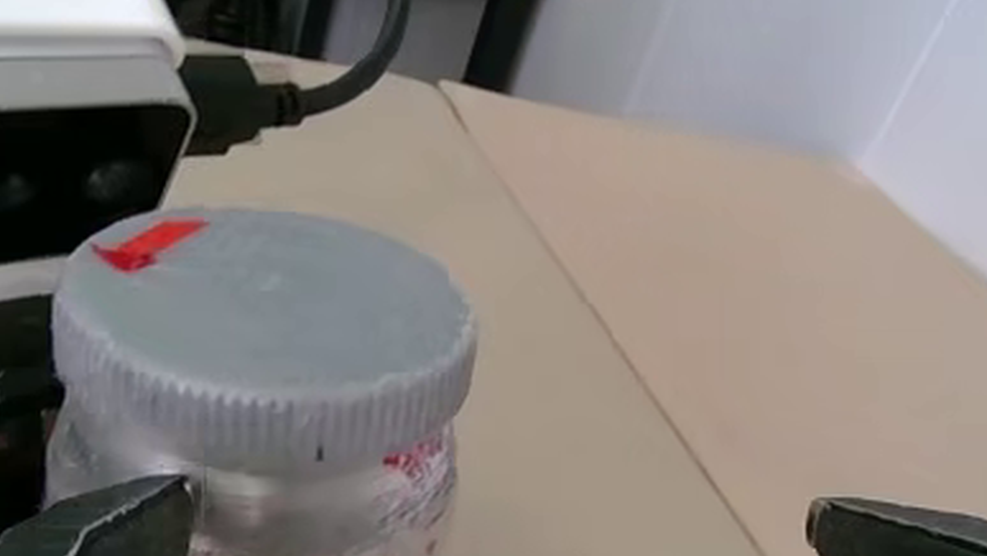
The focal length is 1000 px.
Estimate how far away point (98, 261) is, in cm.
13.8
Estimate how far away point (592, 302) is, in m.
0.544
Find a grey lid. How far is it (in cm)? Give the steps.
Location: (281, 343)
Edge pixels: (54, 340), (473, 340)
Apparent size = 473 - 54 = 419 px
True size ≈ 5.3 cm
Distance = focal length * true size / apparent size = 1000 * 5.3 / 419 = 12.6 cm
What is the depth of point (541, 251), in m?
0.582
